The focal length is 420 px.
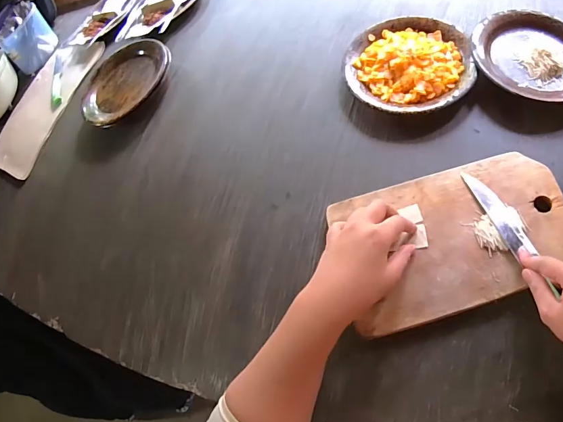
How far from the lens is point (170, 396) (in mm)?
1466

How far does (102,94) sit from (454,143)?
624 millimetres

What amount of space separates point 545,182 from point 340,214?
0.240 metres

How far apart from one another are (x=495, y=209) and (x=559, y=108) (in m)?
0.183

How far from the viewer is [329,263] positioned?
37.7 cm

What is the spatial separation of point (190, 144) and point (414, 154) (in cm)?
32.6

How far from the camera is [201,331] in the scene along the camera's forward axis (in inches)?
19.20

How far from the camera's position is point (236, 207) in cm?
54.4

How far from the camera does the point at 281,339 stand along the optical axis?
1.210 ft

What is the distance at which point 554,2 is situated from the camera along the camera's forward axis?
0.529 metres

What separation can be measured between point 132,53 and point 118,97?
0.097 meters

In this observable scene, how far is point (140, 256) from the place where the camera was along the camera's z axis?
0.566 meters

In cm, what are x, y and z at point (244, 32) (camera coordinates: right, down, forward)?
(-7.9, -30.8, 69.2)

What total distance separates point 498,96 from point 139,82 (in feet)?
1.984

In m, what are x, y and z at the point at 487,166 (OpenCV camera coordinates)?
(0.234, -0.051, 0.438)

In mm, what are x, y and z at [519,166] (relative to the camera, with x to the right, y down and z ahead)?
(271, -50, 424)

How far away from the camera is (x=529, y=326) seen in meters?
0.362

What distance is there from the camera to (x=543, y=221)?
0.388 m
